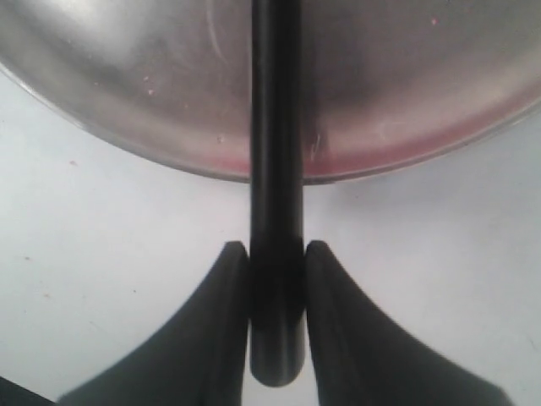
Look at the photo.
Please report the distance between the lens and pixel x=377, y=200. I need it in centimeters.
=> around 16.9 cm
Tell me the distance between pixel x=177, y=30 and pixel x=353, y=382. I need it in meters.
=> around 0.133 m
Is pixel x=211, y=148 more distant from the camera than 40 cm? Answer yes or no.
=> no
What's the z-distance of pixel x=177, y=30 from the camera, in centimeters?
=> around 15.2 cm
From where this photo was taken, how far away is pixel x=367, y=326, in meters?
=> around 0.077 m
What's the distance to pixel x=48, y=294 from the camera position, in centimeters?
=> around 20.4 cm
